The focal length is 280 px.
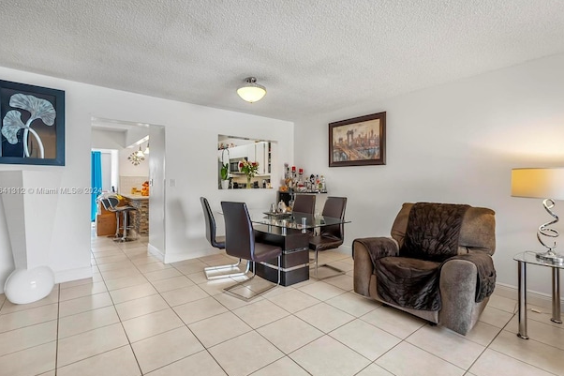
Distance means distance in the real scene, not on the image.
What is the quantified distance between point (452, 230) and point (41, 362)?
338 cm

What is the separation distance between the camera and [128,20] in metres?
2.08

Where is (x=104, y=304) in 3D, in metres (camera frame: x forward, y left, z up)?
(2.67, 1.71, -1.12)

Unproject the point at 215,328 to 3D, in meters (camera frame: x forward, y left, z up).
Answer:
(2.23, 0.54, -1.13)

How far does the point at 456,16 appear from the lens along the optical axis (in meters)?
2.04

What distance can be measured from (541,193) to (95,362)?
3375 millimetres

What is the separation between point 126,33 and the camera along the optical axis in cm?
225

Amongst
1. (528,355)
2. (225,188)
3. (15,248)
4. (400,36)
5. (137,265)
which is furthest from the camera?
(225,188)

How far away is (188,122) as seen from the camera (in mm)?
4239

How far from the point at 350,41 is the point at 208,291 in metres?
2.79

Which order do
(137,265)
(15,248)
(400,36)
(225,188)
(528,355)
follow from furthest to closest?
(225,188) → (137,265) → (15,248) → (400,36) → (528,355)

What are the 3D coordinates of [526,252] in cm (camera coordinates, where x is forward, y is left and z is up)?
(233, -204, -54)

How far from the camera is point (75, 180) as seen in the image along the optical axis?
3325 millimetres

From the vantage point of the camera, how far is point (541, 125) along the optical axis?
8.92ft

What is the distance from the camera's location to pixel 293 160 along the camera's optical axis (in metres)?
5.56

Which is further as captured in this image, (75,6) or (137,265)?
(137,265)

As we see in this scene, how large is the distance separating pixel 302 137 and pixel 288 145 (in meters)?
0.33

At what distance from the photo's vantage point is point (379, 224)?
406 centimetres

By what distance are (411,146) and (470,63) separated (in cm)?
116

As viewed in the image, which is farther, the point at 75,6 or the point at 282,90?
the point at 282,90

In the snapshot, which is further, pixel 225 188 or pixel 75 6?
pixel 225 188

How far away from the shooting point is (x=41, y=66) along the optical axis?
2.87m

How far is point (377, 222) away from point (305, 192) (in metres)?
1.35
